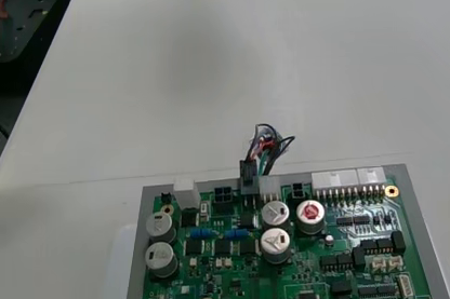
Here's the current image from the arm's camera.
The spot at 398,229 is 14.4 centimetres above the tabletop.
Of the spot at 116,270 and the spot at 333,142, the spot at 333,142 is lower.
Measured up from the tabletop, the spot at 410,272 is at 14.2 centimetres.
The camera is 39.0 centimetres above the tabletop.
